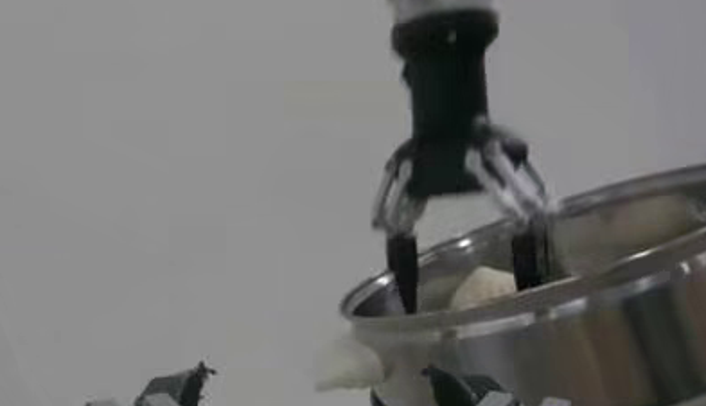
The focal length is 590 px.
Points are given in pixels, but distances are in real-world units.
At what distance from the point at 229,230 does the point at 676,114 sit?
668mm

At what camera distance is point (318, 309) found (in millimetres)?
718

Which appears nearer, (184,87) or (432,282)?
(432,282)

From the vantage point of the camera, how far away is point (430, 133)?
1.322 ft

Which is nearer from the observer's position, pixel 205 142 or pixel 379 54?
pixel 205 142

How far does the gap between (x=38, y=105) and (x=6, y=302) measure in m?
0.218

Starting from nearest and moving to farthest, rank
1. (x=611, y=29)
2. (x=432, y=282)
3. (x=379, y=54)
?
(x=432, y=282), (x=379, y=54), (x=611, y=29)

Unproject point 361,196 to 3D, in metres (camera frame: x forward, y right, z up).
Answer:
(0.747, 0.009, 0.007)

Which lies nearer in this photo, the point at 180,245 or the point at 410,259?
the point at 410,259

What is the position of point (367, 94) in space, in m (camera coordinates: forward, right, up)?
(0.758, 0.015, 0.134)

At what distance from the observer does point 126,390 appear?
2.083 ft

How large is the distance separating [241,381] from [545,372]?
46.4 cm

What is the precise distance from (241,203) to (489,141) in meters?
0.381

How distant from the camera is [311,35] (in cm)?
73.8

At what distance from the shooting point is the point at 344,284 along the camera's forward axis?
732 millimetres

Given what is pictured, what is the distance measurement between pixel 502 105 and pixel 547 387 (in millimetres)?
582

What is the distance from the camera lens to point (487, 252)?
52.0cm

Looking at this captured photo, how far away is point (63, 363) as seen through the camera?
613 millimetres

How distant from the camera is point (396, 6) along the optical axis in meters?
0.397

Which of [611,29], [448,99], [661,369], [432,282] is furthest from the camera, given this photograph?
[611,29]

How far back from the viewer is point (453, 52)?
392mm

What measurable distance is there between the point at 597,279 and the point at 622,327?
0.083 feet

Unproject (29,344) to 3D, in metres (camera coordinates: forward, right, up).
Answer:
(0.602, -0.354, -0.153)
